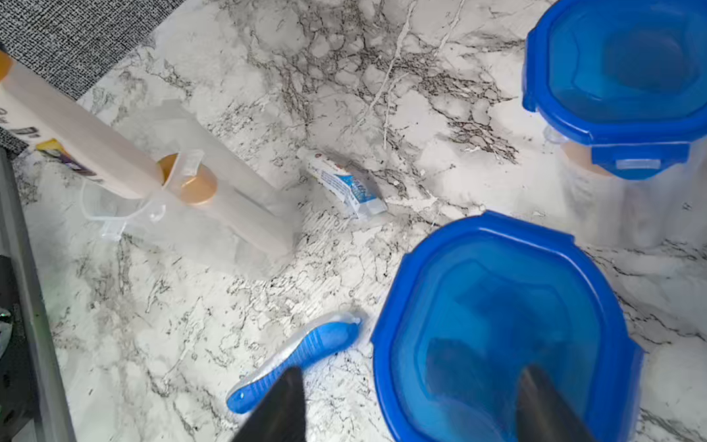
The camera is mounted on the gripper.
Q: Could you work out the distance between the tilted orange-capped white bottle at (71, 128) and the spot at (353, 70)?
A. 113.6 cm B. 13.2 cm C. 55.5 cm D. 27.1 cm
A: D
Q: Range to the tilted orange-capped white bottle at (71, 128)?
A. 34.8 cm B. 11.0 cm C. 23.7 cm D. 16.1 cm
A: C
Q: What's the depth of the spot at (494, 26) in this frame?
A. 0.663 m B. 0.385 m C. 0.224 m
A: B
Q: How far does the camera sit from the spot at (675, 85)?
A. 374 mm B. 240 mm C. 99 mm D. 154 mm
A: D
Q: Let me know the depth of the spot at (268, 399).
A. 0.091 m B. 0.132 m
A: A
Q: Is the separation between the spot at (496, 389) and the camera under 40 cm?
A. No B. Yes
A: B
